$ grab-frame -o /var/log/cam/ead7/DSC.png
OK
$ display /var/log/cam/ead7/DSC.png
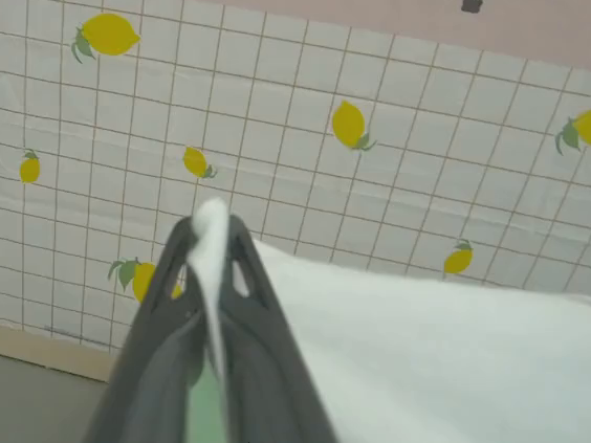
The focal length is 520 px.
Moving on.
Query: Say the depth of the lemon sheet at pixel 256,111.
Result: ~63.5 cm
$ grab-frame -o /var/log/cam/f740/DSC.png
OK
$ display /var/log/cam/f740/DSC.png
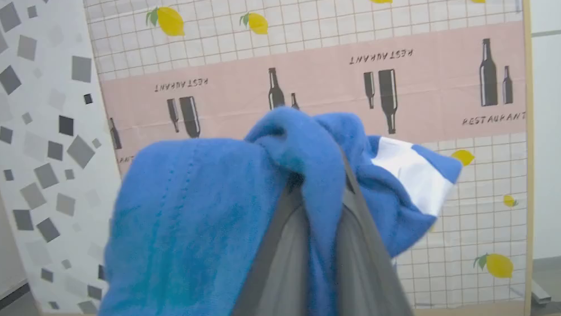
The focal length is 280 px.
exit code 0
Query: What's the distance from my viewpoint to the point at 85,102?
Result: ~91.2 cm
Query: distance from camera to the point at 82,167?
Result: ~97.7 cm
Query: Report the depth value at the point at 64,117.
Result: ~94.2 cm
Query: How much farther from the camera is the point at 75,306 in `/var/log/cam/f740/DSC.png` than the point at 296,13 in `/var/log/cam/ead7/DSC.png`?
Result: 56.7 cm
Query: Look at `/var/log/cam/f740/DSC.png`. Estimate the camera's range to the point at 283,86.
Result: ~78.4 cm
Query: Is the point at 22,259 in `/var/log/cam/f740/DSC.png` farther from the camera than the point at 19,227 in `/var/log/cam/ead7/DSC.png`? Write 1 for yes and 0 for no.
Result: 1
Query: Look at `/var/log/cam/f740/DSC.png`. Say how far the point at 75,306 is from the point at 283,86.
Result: ~117.5 cm
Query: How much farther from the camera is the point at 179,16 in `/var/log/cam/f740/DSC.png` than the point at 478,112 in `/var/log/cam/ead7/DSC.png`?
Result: 14.1 cm
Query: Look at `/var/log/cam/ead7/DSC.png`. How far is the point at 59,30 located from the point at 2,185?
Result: ~24.2 cm
